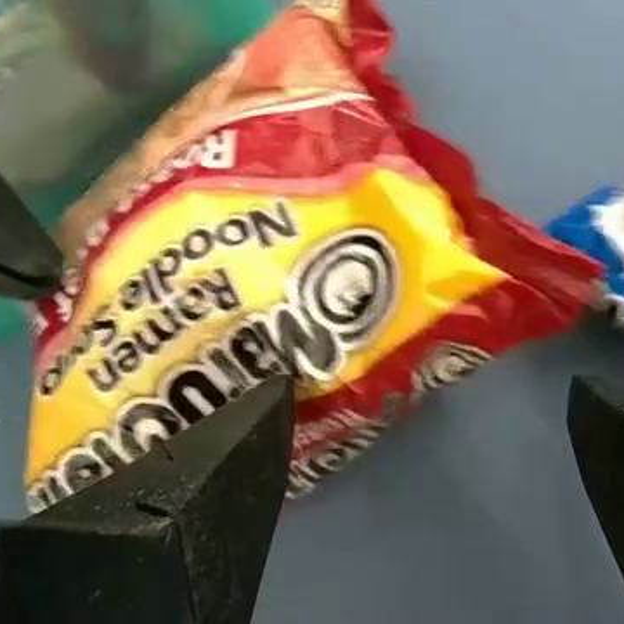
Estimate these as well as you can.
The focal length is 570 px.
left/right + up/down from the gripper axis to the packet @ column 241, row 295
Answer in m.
Move 0.039 meters left and 0.021 meters up.
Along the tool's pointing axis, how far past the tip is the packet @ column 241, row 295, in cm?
0.7 centimeters ahead.
